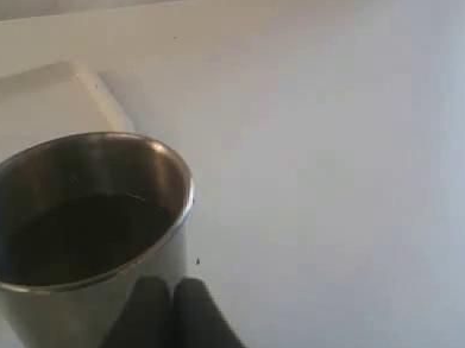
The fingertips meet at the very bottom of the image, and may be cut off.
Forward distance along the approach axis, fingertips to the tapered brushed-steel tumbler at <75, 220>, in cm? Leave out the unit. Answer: 13.9
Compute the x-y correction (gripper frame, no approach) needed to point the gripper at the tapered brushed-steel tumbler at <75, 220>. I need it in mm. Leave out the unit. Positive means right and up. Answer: (-39, -34)
